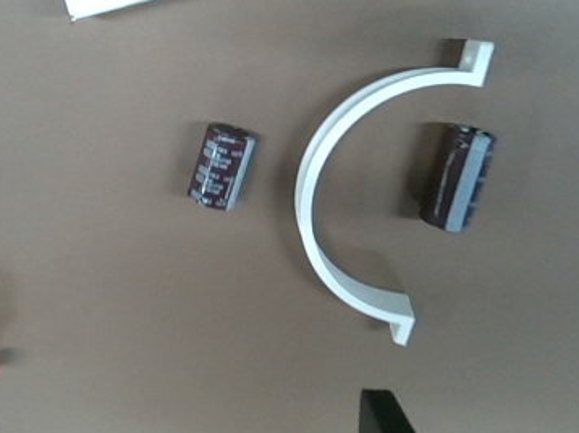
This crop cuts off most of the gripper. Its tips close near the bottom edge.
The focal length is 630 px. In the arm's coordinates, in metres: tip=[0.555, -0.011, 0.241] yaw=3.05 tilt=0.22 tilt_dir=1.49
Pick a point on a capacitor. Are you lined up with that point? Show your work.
Capacitor: at (228, 146)
Where the gripper would land: (194, 175)
Gap right in the picture ~ 0.020 m
Gap up in the picture ~ 0.019 m
Picture right, in the arm's axes = (cos(yaw), sin(yaw)) = (cos(3.05), sin(3.05)) = (-0.996, 0.091)
Picture up, in the arm's axes = (-sin(yaw), cos(yaw)) = (-0.091, -0.996)
Move = gap right * picture right + gap up * picture up = 0.020 * (-0.996, 0.091) + 0.019 * (-0.091, -0.996) = (-0.022, -0.017) m
Target = tip + move = (0.555, -0.011) + (-0.022, -0.017) = (0.533, -0.028) m
Distance to move = sqrt((-0.022)**2 + (-0.017)**2) = 0.028 m
Lined up (within 0.02 m)? 0.028 >= 0.02, so no
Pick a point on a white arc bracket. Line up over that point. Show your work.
White arc bracket: at (382, 304)
Where the gripper would land: (194, 175)
Gap right in the picture ~ 0.120 m
Gap up in the picture ~ -0.092 m
Picture right, in the arm's axes = (cos(yaw), sin(yaw)) = (cos(3.05), sin(3.05)) = (-0.996, 0.091)
Picture up, in the arm's axes = (-sin(yaw), cos(yaw)) = (-0.091, -0.996)
Move = gap right * picture right + gap up * picture up = 0.120 * (-0.996, 0.091) + (-0.092) * (-0.091, -0.996) = (-0.111, 0.103) m
Target = tip + move = (0.555, -0.011) + (-0.111, 0.103) = (0.444, 0.092) m
Distance to move = sqrt((-0.111)**2 + 0.103**2) = 0.151 m
Lined up before the move (within 0.02 m)? 0.151 >= 0.02, so no
